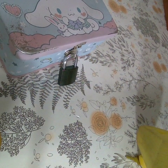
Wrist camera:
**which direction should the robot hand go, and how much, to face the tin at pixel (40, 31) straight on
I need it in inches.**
Left 1.1in, up 2.3in.

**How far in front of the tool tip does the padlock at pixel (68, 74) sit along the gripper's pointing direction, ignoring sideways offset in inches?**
4.8in.

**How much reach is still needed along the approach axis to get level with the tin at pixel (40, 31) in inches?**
3.2in.

